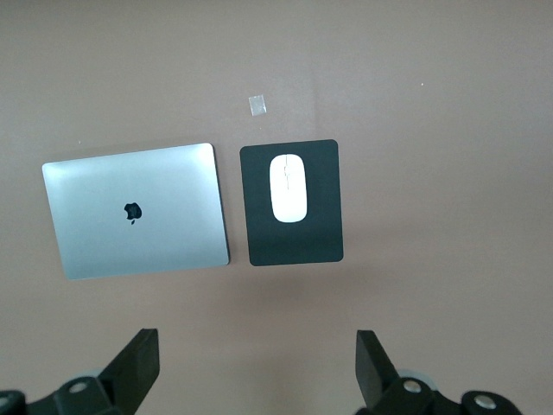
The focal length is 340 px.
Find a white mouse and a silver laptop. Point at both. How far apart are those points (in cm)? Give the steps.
White mouse: at (287, 172), depth: about 56.1 cm
Silver laptop: at (139, 212), depth: about 57.5 cm
Gap in the image plane: about 26.2 cm
Depth gap = 57.5 - 56.1 = 1.4 cm
Total distance = sqrt(gap in the image plane^2 + depth gap^2) = sqrt(26.2^2 + 1.4^2) = 26.2 cm
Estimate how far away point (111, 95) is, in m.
0.558
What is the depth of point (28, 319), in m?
0.631
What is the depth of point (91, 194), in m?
0.576
